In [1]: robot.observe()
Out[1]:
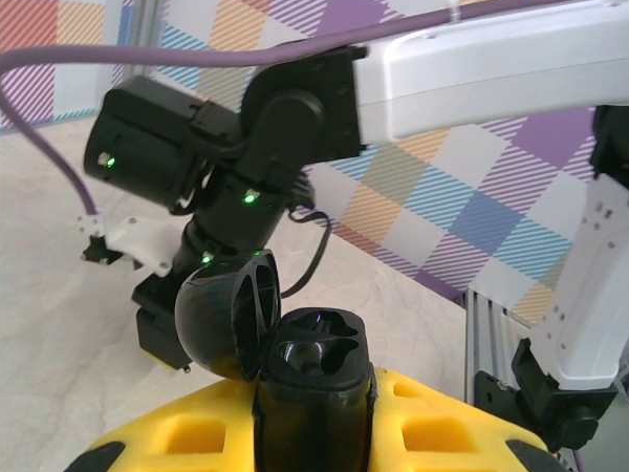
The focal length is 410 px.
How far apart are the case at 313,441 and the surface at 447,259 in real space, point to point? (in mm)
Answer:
720
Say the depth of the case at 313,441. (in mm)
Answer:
66
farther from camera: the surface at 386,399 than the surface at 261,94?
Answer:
no
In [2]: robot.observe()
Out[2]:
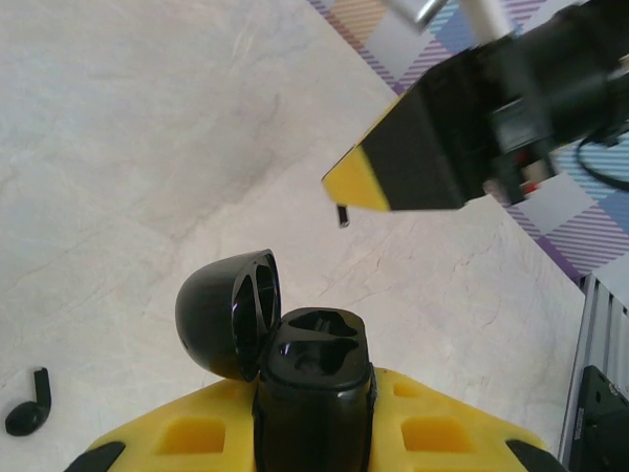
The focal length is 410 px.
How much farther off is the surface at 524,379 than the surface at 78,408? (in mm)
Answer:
206
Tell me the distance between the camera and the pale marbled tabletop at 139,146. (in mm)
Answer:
326
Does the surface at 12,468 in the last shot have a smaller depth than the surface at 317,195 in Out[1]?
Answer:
yes
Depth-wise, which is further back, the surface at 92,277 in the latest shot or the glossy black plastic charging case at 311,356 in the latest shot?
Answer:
surface at 92,277 in the latest shot
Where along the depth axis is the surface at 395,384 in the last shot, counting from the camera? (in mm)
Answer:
78
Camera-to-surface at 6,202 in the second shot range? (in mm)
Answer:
249
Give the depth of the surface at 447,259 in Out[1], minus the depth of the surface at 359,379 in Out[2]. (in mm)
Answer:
677
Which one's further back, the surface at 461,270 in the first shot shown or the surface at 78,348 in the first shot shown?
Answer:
surface at 461,270 in the first shot shown
